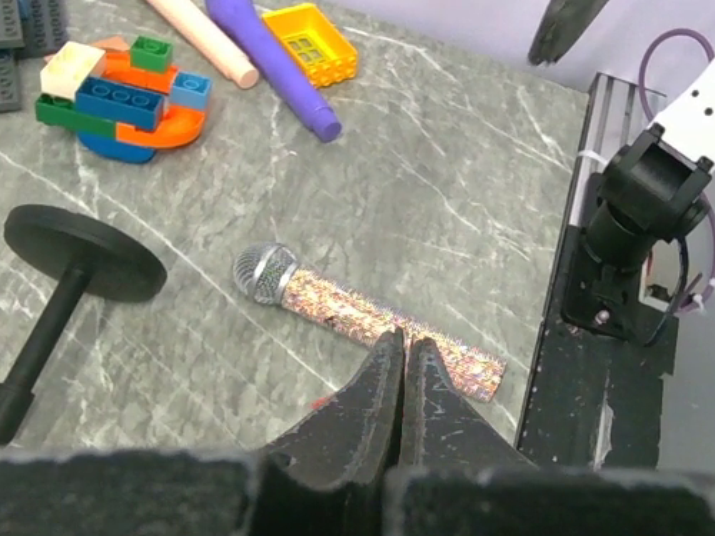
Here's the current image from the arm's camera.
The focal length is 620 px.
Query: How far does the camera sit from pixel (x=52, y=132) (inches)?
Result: 24.1 in.
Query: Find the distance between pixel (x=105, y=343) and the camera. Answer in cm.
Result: 49.8 cm.
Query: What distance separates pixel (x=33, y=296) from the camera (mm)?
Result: 516 mm.
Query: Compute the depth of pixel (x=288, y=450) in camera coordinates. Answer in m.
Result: 0.082 m.
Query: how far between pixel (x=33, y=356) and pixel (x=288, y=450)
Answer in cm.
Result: 40.6 cm.
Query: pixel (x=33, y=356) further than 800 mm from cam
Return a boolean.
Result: False
